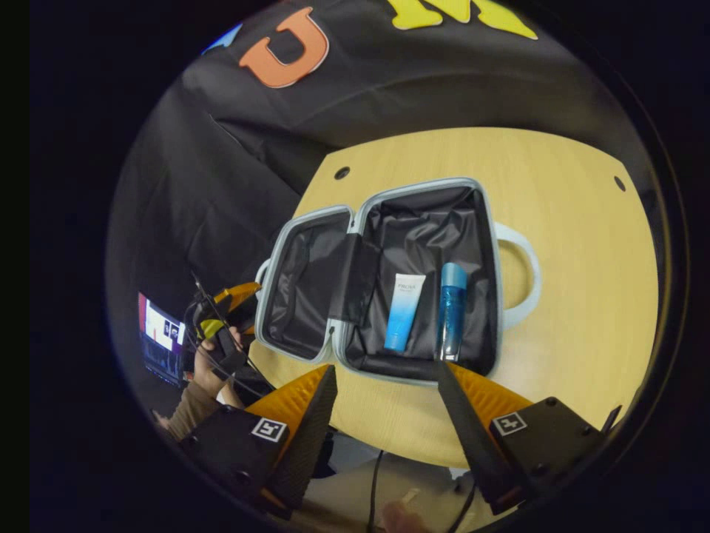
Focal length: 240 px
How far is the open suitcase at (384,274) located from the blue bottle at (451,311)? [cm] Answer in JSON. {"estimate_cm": 15.3}
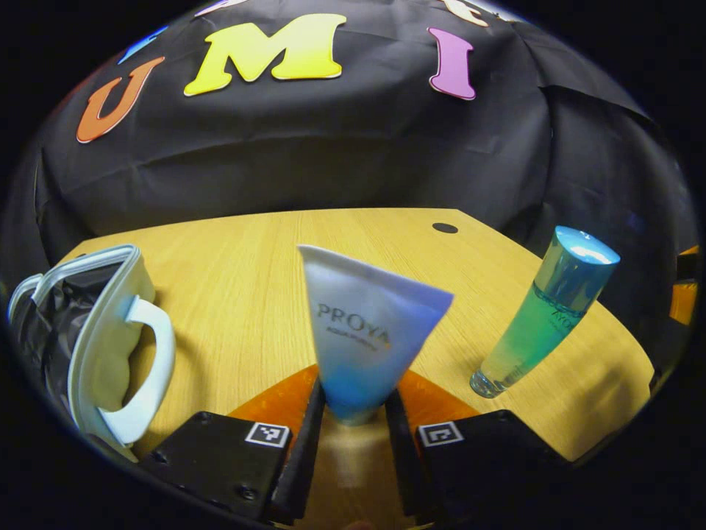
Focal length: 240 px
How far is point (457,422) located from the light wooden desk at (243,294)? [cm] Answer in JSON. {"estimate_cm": 22.6}
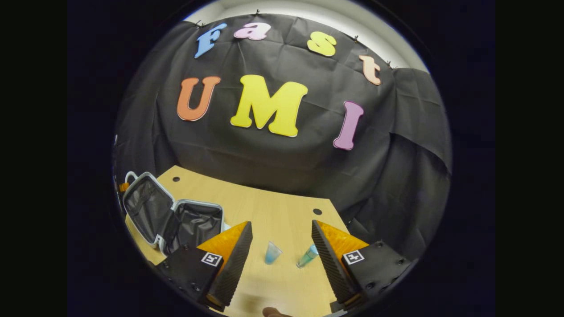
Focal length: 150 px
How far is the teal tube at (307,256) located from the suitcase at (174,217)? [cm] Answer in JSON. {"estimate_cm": 51.5}
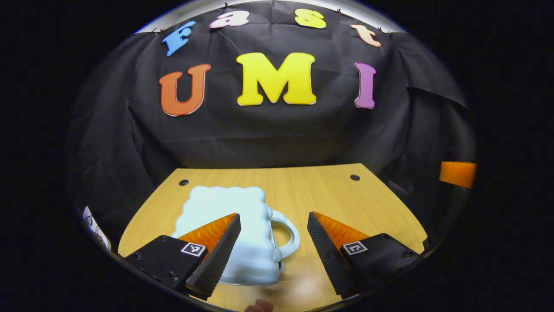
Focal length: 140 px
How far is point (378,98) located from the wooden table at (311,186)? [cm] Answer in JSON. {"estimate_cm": 70.0}
